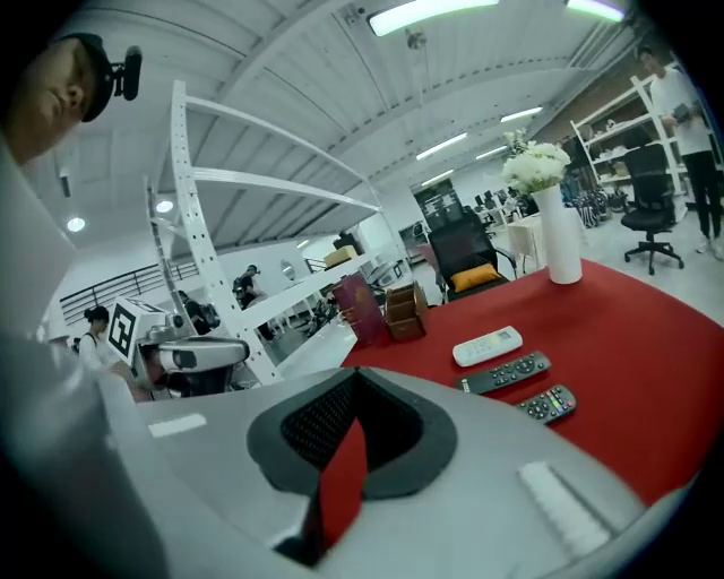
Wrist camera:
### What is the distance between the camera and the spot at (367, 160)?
about 3.25 m

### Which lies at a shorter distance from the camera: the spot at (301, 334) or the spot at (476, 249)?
the spot at (476, 249)

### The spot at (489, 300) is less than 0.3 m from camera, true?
no

